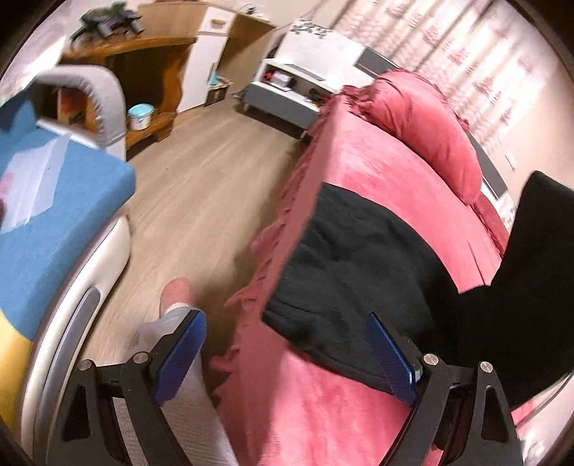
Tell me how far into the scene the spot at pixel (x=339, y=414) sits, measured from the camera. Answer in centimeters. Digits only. 15.1
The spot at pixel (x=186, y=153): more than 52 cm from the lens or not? Yes.
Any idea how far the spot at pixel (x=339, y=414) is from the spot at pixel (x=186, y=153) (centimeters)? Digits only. 110.2
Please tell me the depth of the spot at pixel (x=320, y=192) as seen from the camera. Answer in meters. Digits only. 0.200
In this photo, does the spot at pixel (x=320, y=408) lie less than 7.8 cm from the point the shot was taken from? No.
